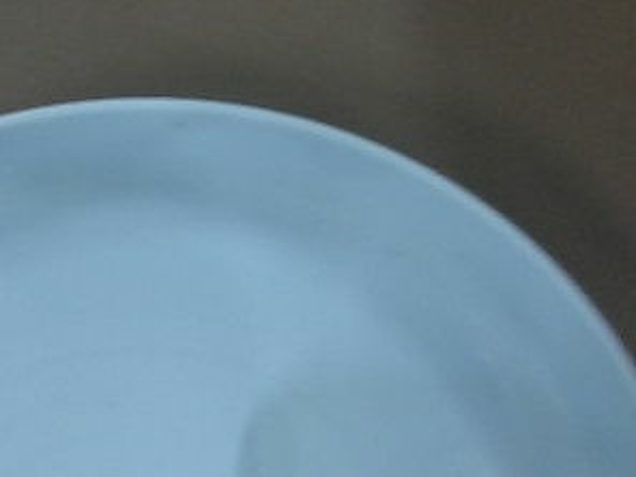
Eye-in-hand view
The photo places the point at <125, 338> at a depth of 17 centimetres.
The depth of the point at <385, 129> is 18 centimetres.
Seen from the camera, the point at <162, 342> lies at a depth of 17 centimetres.
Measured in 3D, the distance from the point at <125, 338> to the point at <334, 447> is 4 centimetres.
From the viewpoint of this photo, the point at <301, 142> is 15 centimetres away.
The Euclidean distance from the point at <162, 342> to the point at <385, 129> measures 5 centimetres.
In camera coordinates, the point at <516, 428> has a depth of 18 centimetres.
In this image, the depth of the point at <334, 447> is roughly 18 centimetres.
